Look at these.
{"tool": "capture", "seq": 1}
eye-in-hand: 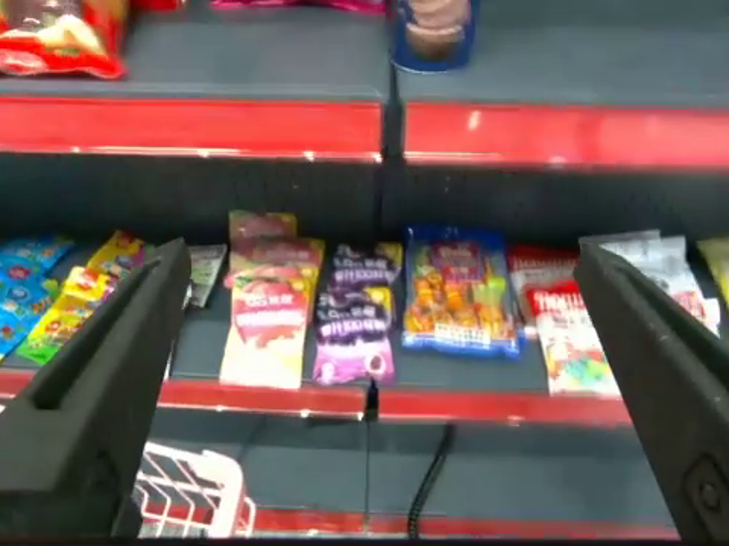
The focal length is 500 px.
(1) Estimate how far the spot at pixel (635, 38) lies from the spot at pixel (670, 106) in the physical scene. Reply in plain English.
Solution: Straight-line distance, the spot at pixel (670, 106) to the spot at pixel (635, 38): 0.126 m.
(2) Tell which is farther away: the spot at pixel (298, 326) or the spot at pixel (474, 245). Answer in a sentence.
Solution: Of the spot at pixel (298, 326) and the spot at pixel (474, 245), the one farther from the camera is the spot at pixel (474, 245).
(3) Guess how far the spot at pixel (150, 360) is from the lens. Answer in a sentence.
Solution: The spot at pixel (150, 360) sits 0.098 m from the camera.
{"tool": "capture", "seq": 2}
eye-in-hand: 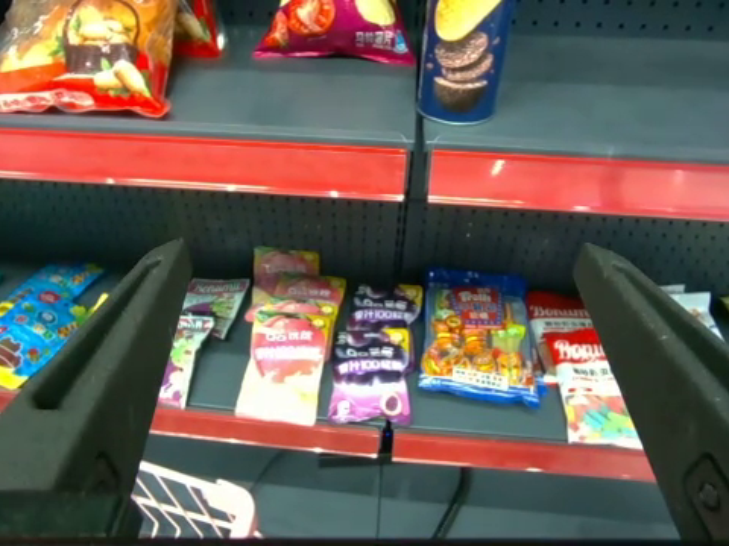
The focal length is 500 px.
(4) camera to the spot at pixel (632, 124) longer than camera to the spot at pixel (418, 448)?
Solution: no
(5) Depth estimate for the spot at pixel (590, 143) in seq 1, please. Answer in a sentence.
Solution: The distance between the lens and the spot at pixel (590, 143) in seq 1 is 0.358 m.
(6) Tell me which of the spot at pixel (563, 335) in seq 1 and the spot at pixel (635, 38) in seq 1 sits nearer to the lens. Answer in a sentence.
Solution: Comparing how far the spot at pixel (563, 335) in seq 1 and the spot at pixel (635, 38) in seq 1 are from the camera, the nearer is the spot at pixel (635, 38) in seq 1.
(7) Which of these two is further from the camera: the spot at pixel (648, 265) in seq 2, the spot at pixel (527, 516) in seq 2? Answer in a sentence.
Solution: Of the spot at pixel (648, 265) in seq 2 and the spot at pixel (527, 516) in seq 2, the more distant from the viewpoint is the spot at pixel (527, 516) in seq 2.
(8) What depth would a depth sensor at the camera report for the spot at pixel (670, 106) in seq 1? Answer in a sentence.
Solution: The distance from the camera to the spot at pixel (670, 106) in seq 1 is 0.345 m.
